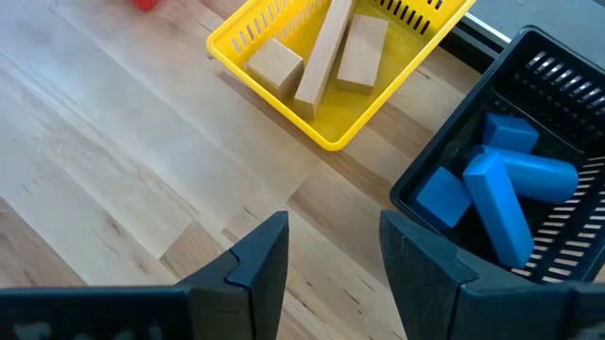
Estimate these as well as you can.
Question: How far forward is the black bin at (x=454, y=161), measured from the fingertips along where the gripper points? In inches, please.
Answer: Roughly 5.0 inches

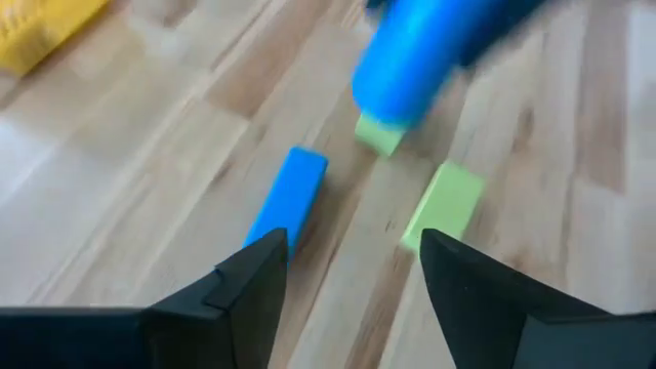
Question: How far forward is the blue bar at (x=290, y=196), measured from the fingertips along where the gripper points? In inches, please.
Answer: Roughly 3.2 inches

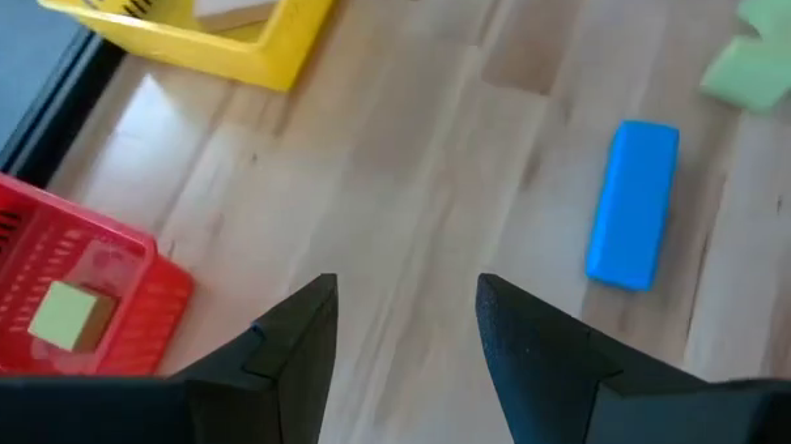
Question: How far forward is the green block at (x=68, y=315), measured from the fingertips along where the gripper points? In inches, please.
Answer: Roughly 3.7 inches

